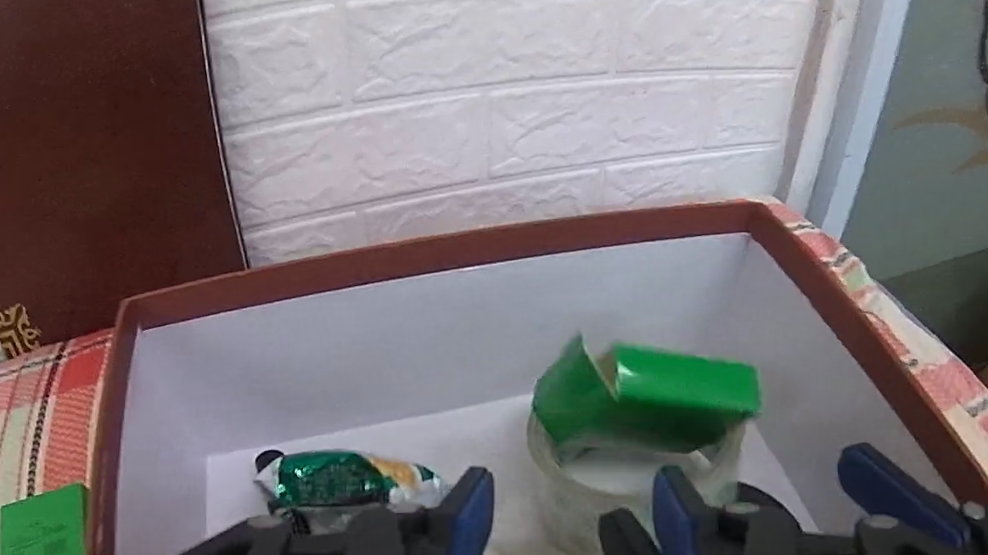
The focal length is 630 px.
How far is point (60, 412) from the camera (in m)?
0.280
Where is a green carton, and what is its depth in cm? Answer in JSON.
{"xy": [659, 399], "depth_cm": 21.4}
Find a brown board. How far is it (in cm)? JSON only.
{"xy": [60, 100], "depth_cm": 25.5}
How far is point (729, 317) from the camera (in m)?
0.302
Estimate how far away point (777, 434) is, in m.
0.282
